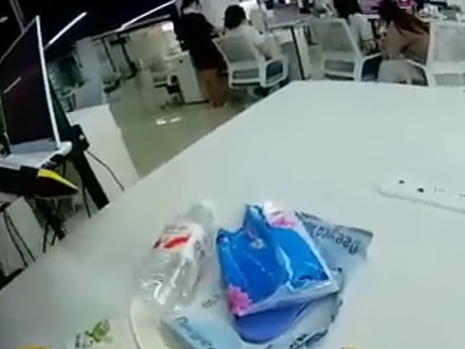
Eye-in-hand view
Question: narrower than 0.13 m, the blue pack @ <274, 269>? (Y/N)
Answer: Y

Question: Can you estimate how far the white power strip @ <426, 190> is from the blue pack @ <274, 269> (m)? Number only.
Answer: 0.268

